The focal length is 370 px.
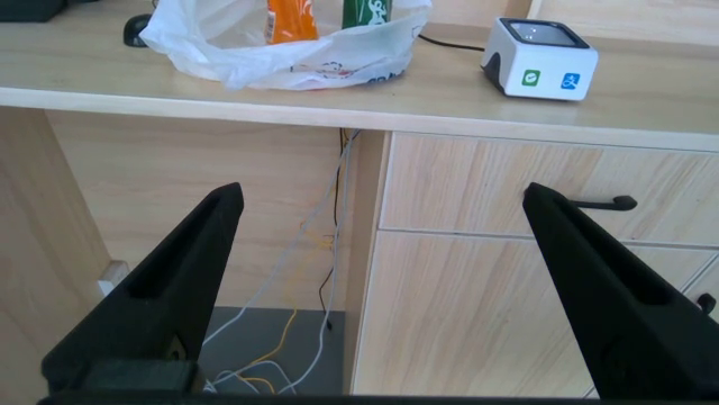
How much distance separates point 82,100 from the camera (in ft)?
1.123

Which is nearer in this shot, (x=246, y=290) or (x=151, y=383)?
(x=151, y=383)

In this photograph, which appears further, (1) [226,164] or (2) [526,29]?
(1) [226,164]

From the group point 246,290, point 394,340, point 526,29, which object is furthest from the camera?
point 246,290

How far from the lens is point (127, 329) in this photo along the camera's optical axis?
7.0 cm

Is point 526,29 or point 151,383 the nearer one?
point 151,383

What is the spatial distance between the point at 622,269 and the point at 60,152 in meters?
1.165

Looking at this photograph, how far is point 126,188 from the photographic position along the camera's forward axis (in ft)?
3.241

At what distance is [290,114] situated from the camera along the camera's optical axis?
352mm

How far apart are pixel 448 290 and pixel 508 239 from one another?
0.118m

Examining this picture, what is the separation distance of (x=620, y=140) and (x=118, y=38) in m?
0.645

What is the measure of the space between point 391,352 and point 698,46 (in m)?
0.923

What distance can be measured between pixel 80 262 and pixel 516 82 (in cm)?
115.9

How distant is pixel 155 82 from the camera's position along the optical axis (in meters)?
0.379

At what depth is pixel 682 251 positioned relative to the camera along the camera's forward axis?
50.3cm

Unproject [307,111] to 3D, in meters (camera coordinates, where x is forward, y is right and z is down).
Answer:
(0.352, -0.053, -0.094)

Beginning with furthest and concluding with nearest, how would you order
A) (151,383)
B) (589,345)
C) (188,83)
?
(188,83) → (589,345) → (151,383)

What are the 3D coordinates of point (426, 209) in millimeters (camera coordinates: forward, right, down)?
(437, 76, 0)

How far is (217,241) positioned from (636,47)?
91.9cm

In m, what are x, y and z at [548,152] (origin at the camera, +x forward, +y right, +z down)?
(0.393, 0.200, -0.062)

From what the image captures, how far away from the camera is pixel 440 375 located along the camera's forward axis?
2.165ft

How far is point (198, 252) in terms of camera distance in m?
0.092

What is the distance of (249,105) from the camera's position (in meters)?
0.346
